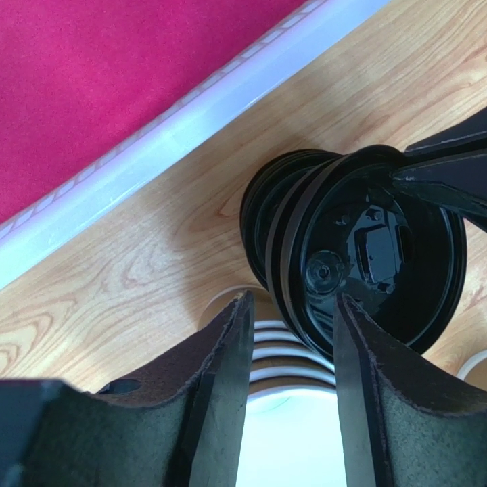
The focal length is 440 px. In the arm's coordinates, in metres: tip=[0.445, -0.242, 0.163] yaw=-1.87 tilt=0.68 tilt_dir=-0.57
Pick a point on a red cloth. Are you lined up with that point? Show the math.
Red cloth: at (8, 86)
Going straight down, the gripper lands at: (279, 280)
Gap right in the picture ~ -0.102 m
Gap up in the picture ~ 0.074 m
Picture right, in the arm's axes = (cos(yaw), sin(yaw)) = (cos(-1.87), sin(-1.87)) = (-0.295, -0.956)
Picture up, in the arm's axes = (-sin(yaw), cos(yaw)) = (0.956, -0.295)
Move = gap right * picture right + gap up * picture up = -0.102 * (-0.295, -0.956) + 0.074 * (0.956, -0.295) = (0.101, 0.076) m
Target = tip + move = (0.445, -0.242) + (0.101, 0.076) = (0.546, -0.166) m
Distance to move = sqrt(0.101**2 + 0.076**2) = 0.126 m
Lined up (within 0.02 m)? 0.126 >= 0.02, so no
